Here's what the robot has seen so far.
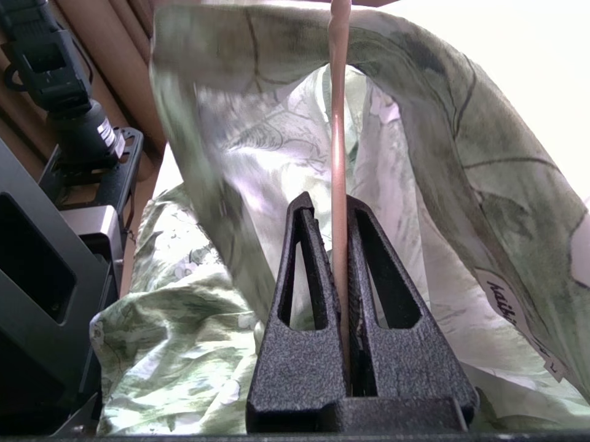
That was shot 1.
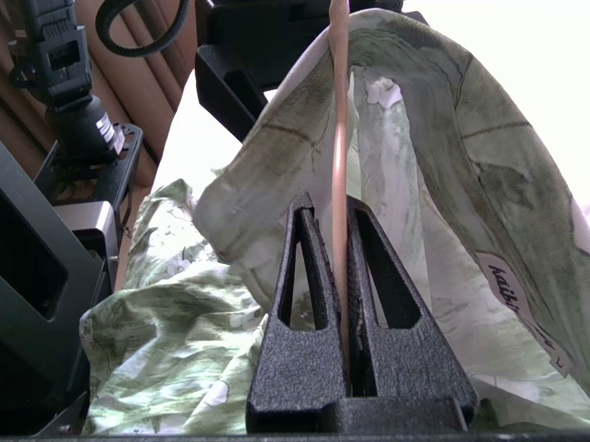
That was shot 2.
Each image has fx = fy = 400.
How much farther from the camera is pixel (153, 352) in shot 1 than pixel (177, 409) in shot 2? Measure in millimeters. 50 millimeters
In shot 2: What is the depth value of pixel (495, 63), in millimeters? 571 millimeters
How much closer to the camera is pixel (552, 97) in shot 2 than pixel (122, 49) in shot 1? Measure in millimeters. 829 millimeters
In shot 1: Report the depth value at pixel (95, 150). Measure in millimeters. 652 millimeters
